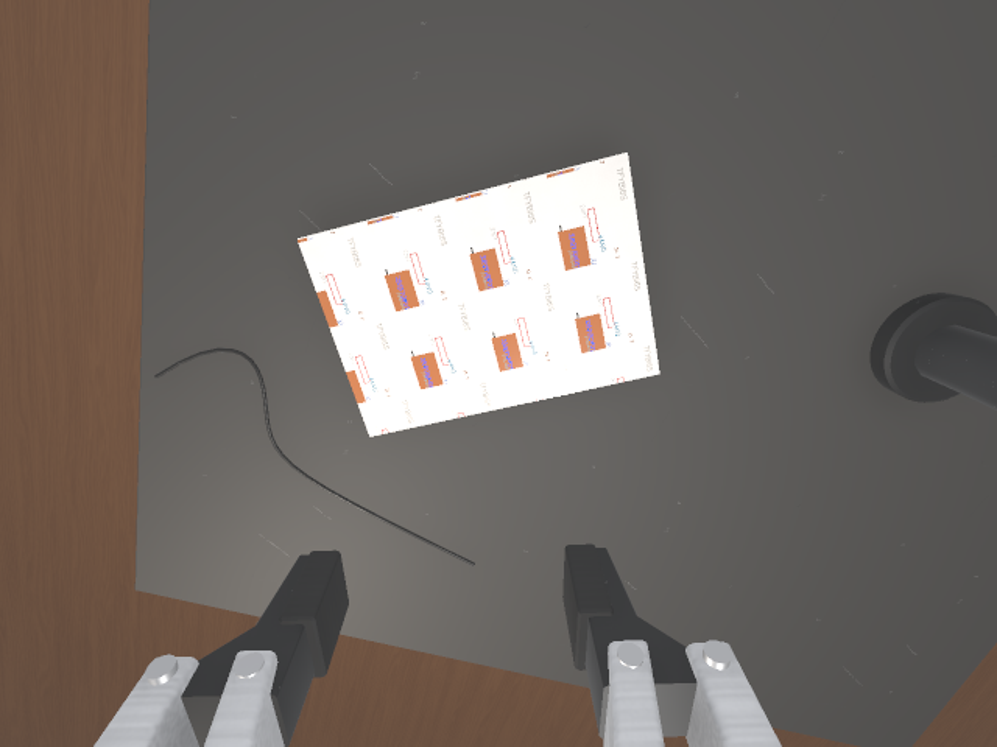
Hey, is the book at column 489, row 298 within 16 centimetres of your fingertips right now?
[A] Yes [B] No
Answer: [B] No
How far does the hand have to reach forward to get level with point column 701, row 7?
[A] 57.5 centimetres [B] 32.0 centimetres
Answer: [B] 32.0 centimetres
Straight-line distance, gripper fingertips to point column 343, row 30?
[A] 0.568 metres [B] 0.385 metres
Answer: [B] 0.385 metres
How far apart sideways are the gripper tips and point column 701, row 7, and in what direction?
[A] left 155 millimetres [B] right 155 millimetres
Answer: [B] right 155 millimetres
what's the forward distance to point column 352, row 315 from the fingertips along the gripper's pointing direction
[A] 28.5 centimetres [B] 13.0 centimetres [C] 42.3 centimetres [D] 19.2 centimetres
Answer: [A] 28.5 centimetres
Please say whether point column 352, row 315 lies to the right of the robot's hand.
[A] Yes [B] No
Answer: [B] No
